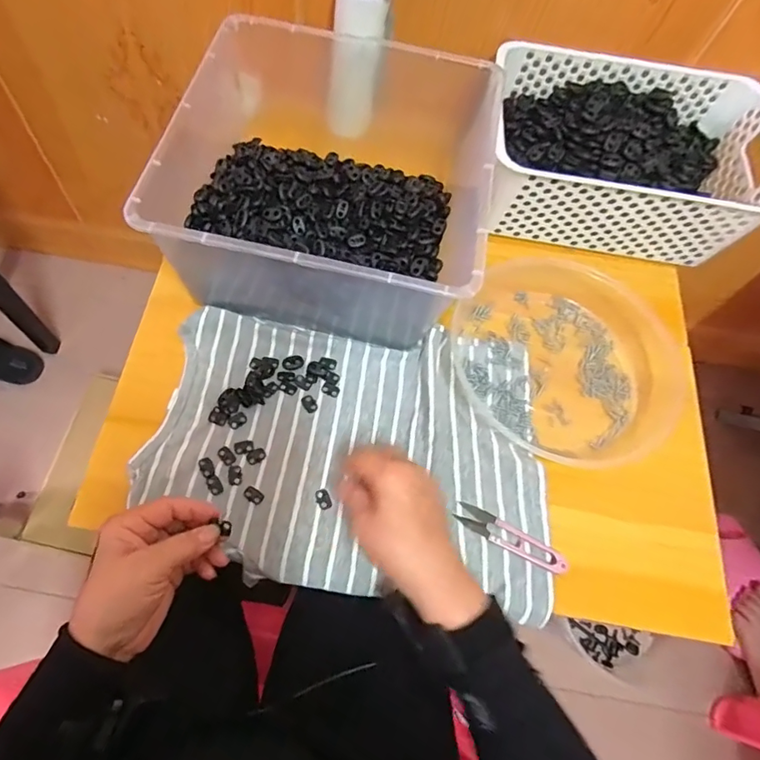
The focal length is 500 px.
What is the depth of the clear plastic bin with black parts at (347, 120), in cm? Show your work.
Endpoints: (127, 199), (483, 273)
Physical size ≈ 38.1 cm
Size in the image = √((483 - 127)² + (273 - 199)²) = 364 px
Depth = focal length × physical size / size in the image = 500 × 38.1 / 364 = 52.3 cm
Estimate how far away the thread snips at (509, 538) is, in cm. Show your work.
Endpoints: (456, 508), (567, 570)
Physical size ≈ 11.5 cm
Size in the image = √((567 - 456)² + (570 - 508)²) = 127 px
Depth = focal length × physical size / size in the image = 500 × 11.5 / 127 = 45.3 cm
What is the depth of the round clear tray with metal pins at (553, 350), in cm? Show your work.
Endpoints: (451, 362), (682, 362)
Physical size ≈ 24.0 cm
Size in the image = 682 - 451 = 231 px
Depth = focal length × physical size / size in the image = 500 × 24.0 / 231 = 51.9 cm
